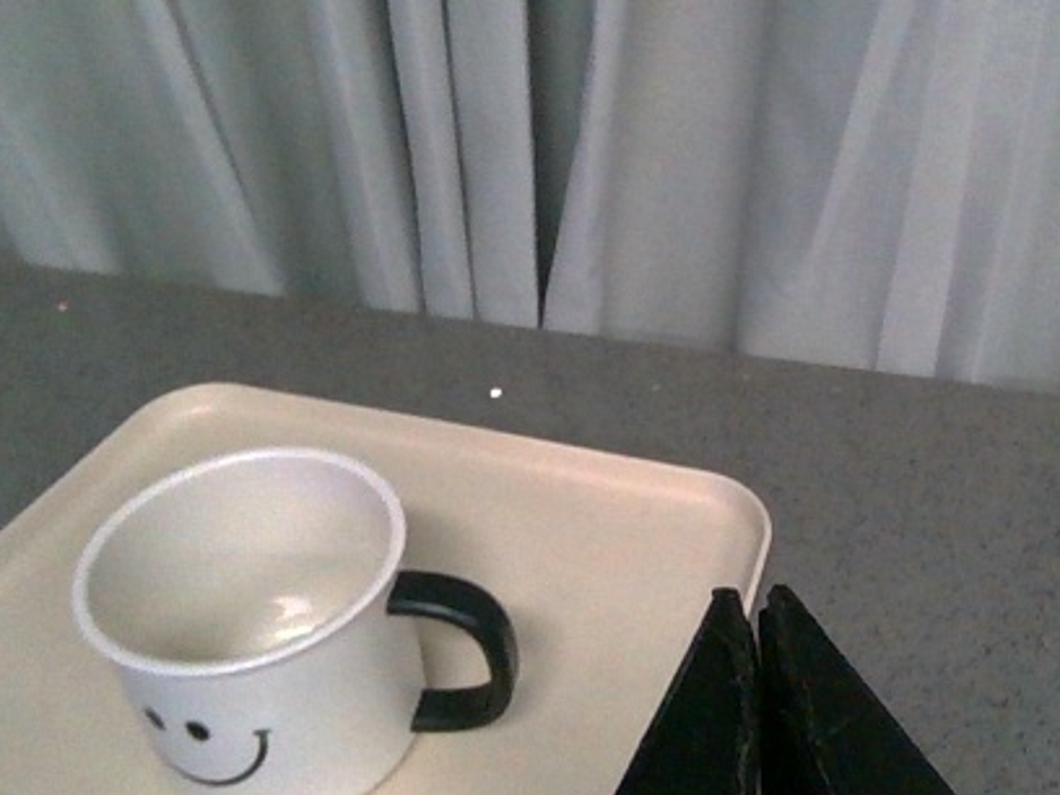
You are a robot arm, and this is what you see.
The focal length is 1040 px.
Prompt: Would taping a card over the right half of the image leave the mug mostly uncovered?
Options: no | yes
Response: yes

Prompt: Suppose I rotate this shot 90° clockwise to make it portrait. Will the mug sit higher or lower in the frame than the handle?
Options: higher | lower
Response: higher

